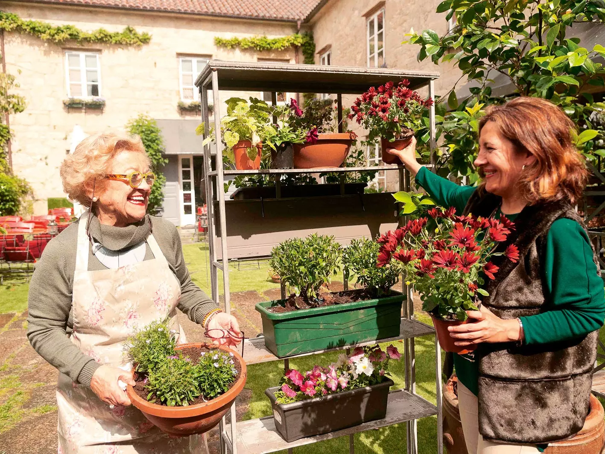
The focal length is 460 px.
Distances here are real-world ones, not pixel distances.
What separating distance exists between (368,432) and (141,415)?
6.45ft

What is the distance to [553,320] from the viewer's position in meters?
1.49

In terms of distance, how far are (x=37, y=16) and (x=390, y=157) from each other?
46.1ft

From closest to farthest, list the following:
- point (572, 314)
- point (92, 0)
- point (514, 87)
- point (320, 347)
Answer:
1. point (572, 314)
2. point (320, 347)
3. point (514, 87)
4. point (92, 0)

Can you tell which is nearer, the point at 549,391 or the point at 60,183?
the point at 549,391

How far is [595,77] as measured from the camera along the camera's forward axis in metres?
2.68

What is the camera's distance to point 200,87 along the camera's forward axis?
245cm

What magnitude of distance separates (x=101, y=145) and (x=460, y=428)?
7.57 ft

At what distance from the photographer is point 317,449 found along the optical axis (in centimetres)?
303

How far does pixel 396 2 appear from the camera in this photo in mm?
9767

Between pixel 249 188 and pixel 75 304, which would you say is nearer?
pixel 75 304

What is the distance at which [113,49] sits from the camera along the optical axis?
43.8 feet

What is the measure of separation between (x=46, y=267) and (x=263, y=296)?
4.66 meters

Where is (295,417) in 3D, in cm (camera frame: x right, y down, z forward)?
(-4, 91, 219)

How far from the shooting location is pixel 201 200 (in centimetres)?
1496

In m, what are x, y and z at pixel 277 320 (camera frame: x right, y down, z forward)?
(-0.11, 0.42, 2.03)

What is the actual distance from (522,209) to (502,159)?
196mm

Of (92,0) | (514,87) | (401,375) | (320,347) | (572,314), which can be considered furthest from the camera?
(92,0)

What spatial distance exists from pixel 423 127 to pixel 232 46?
13.4 m

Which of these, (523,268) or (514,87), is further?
(514,87)

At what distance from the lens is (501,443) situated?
1.61 m

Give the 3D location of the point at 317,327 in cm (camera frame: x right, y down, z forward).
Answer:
(7, 46, 209)

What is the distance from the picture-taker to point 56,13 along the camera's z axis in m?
12.8
